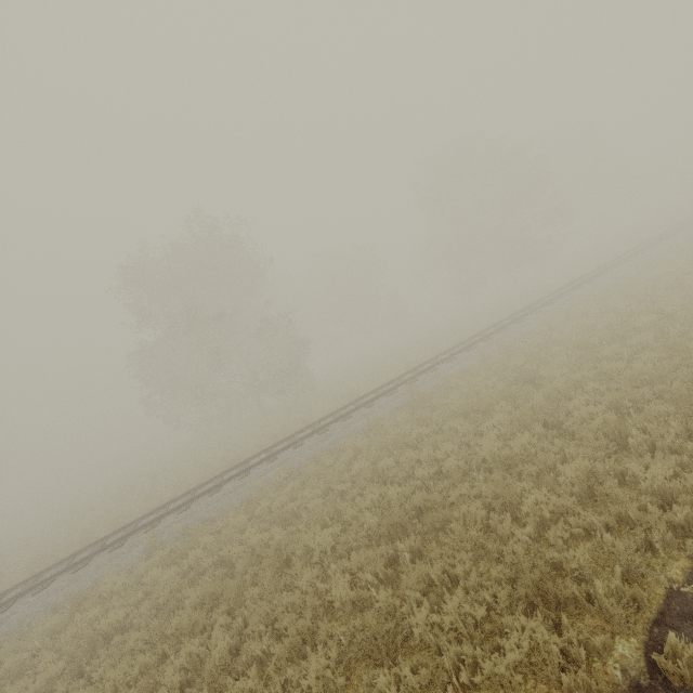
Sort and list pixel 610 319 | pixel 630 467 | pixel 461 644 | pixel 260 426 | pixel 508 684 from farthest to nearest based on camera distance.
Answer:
pixel 260 426, pixel 610 319, pixel 630 467, pixel 461 644, pixel 508 684

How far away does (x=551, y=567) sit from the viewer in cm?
487

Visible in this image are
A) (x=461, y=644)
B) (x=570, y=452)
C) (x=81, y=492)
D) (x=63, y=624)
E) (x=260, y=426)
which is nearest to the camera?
(x=461, y=644)

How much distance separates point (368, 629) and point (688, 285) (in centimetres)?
1691

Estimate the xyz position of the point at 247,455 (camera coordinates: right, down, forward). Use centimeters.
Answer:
(-542, 595, 1895)

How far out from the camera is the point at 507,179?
3275 centimetres

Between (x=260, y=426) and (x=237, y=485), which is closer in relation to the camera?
(x=237, y=485)

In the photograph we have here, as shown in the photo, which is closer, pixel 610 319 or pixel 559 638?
pixel 559 638

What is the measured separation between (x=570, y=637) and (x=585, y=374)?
281 inches

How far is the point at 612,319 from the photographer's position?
12.6m

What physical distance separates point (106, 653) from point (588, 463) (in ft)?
33.8

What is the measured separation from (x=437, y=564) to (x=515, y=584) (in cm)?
131

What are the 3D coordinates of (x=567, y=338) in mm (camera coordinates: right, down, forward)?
(8253, -303, 12914)

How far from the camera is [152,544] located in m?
11.5

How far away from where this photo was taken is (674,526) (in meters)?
4.62

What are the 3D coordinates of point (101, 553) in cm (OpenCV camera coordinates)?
(-906, 766, 1280)

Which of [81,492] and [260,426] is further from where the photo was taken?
[81,492]

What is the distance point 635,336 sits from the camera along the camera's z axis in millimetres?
9875

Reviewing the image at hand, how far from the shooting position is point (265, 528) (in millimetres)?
9891

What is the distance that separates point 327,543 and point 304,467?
19.9 feet

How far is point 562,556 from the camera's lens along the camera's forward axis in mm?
4867

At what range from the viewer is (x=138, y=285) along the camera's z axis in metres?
24.5
